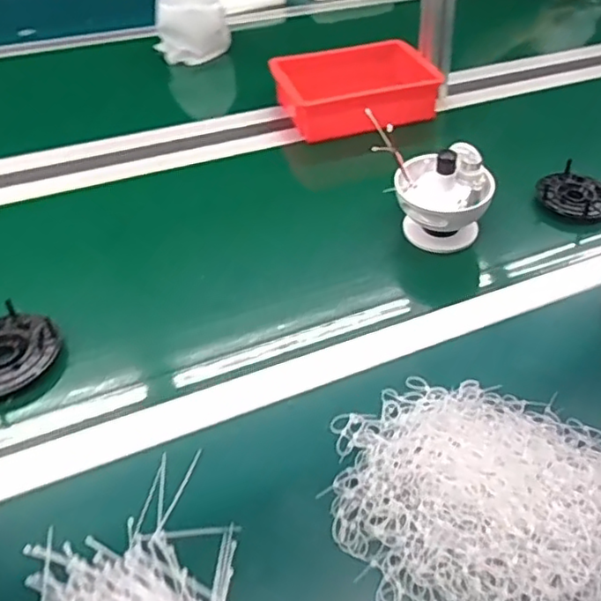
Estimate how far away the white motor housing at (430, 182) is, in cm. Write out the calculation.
Opposite edges: (366, 109), (471, 246)
Real size ≈ 21.6 cm
Size in the image = √((471 - 366)² + (246 - 109)²) = 173 px
Focal length ≈ 620 px
Distance from the camera = focal length × real size / size in the image = 620 × 21.6 / 173 = 77.4 cm
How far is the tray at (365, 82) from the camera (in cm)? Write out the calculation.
Opposite edges: (278, 101), (444, 75)
Real size ≈ 27.5 cm
Size in the image = √((444 - 278)² + (101 - 75)²) = 168 px
Distance from the camera = focal length × real size / size in the image = 620 × 27.5 / 168 = 101.5 cm
